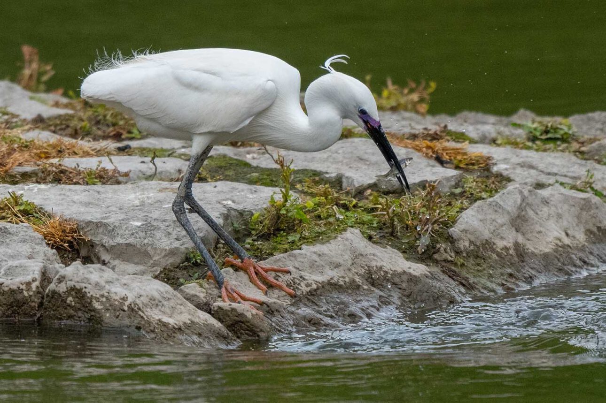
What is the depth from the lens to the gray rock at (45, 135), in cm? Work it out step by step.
Opposite edges: (21, 134), (63, 137)
Real size parallel to the image plane ≈ 34.7 cm
Size in the image = sqrt((63 - 21)^2 + (137 - 134)^2) = 42 px
Focal length ≈ 1770 px
Distance = focal length * real size / size in the image = 1770 * 34.7 / 42 = 1462.4 cm
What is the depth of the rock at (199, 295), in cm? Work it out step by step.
Opposite edges: (180, 286), (210, 314)
Real size parallel to the image plane ≈ 20.7 cm
Size in the image = sqrt((210 - 180)^2 + (314 - 286)^2) = 41 px
Distance = focal length * real size / size in the image = 1770 * 20.7 / 41 = 893.6 cm
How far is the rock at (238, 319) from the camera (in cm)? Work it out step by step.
Opposite edges: (211, 307), (271, 336)
Real size parallel to the image plane ≈ 32.4 cm
Size in the image = sqrt((271 - 211)^2 + (336 - 307)^2) = 67 px
Distance = focal length * real size / size in the image = 1770 * 32.4 / 67 = 855.9 cm
